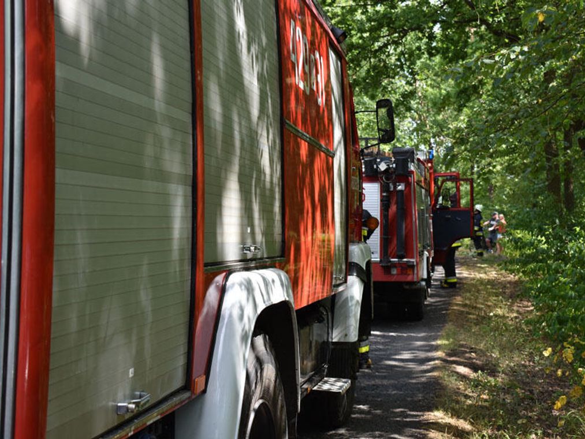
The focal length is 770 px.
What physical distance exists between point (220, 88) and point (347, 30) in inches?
443

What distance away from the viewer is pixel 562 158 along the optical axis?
33.4 feet

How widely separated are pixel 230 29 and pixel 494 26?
33.6 ft

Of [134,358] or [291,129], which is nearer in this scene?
[134,358]

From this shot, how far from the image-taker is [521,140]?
7839mm

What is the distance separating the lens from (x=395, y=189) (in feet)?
41.2

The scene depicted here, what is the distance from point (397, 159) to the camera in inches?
497

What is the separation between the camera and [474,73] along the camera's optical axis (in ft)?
18.3

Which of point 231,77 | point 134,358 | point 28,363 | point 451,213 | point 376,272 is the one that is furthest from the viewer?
point 451,213

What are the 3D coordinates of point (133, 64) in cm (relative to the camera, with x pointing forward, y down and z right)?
(238, -48, -49)

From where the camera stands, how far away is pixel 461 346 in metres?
10.4

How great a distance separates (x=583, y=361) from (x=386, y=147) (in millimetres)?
22828

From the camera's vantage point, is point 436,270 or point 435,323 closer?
point 435,323

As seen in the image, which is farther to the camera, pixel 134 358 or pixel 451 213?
pixel 451 213

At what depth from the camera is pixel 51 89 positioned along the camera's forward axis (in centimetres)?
187

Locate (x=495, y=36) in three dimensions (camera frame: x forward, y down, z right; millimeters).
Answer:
(13292, -3151, 3495)

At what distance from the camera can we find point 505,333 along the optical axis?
11.4 metres

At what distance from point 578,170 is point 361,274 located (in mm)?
10723

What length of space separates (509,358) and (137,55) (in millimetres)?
7959

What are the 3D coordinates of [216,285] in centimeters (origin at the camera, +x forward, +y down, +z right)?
(293, 25, -29)

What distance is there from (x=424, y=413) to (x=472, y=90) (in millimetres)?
9188

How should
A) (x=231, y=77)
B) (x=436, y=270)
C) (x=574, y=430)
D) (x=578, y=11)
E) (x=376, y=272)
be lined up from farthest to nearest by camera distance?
(x=436, y=270) > (x=376, y=272) > (x=574, y=430) > (x=578, y=11) > (x=231, y=77)

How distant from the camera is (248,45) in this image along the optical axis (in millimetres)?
3637
